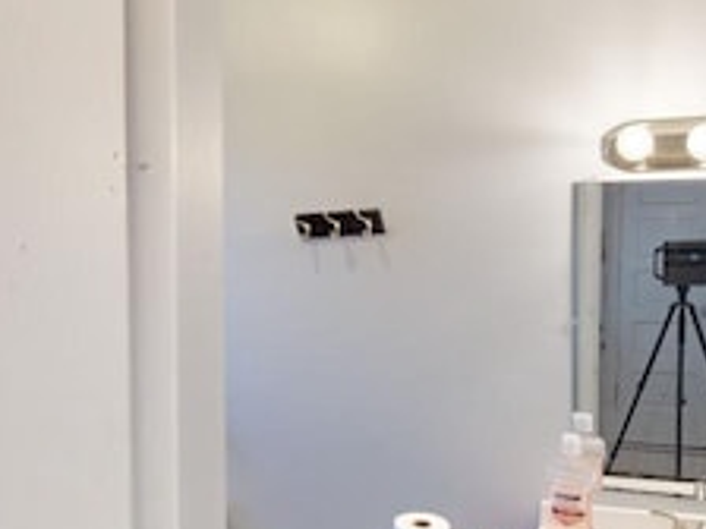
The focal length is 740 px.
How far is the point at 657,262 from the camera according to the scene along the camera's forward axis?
1.65m

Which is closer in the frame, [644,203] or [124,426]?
[124,426]

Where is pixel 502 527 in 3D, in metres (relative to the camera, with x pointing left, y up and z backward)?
(-0.38, -0.64, -1.76)

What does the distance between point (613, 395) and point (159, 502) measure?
4.20 feet

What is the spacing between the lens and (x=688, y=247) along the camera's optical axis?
163cm

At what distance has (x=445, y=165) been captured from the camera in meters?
1.82

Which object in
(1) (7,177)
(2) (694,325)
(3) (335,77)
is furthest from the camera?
(3) (335,77)

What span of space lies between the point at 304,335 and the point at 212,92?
126cm

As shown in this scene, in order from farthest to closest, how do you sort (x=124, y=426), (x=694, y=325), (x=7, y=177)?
(x=694, y=325), (x=124, y=426), (x=7, y=177)

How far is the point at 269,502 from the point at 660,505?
1.01m

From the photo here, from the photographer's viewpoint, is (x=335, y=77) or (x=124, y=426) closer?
(x=124, y=426)

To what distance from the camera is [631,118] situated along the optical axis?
1.64 m

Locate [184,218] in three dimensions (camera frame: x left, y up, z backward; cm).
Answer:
(15, 4, -72)

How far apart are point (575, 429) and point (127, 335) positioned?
4.22ft

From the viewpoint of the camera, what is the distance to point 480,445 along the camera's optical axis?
70.2 inches

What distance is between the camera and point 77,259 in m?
0.61

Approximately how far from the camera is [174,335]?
0.70 m

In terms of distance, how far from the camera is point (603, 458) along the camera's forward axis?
1.66m

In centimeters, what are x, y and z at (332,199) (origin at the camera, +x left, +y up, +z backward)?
(3, 17, -195)

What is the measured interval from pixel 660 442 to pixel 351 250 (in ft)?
2.94

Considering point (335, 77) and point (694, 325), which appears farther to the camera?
point (335, 77)

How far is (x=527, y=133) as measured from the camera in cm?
174

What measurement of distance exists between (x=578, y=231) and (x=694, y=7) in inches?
22.3
